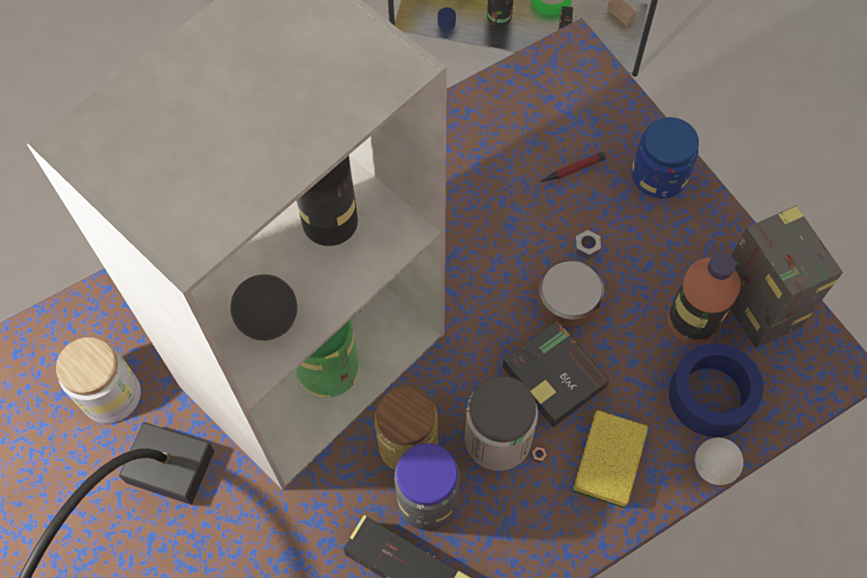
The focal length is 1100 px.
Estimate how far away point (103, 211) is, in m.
0.861
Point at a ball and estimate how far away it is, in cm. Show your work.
Location: (264, 307)
Opposite edges: (230, 307), (297, 307)
Size in the image = 297 - 230 = 67 px
Actual size ≈ 6.5 cm
Depth = focal length · actual size / size in the image = 1100 · 6.5 / 67 = 106.7 cm
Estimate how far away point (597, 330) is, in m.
1.444
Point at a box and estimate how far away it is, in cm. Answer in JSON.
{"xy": [780, 275], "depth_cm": 129.1}
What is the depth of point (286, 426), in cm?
138.4
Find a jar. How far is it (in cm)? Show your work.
Location: (500, 423)
Opposite edges: (466, 420), (534, 427)
Size in the image = √((534 - 466)² + (427 - 420)²) = 68 px
Actual size ≈ 7.9 cm
Depth = focal length · actual size / size in the image = 1100 · 7.9 / 68 = 127.8 cm
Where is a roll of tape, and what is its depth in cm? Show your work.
Location: (727, 365)
Opposite edges: (692, 430), (739, 350)
Size in the image = √((739 - 692)² + (430 - 350)²) = 93 px
Actual size ≈ 11.7 cm
Depth = focal length · actual size / size in the image = 1100 · 11.7 / 93 = 138.4 cm
